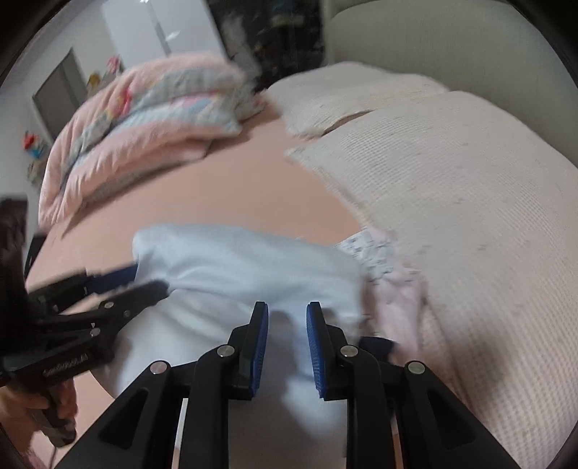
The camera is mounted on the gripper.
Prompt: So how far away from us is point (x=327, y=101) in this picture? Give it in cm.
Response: 41.3 cm

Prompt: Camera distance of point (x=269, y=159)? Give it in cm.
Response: 39.2 cm

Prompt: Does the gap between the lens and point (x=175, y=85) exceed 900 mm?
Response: No

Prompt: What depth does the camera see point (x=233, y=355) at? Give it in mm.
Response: 73 mm

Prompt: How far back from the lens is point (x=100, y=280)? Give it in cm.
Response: 13.9 cm

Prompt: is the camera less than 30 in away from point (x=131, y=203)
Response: Yes

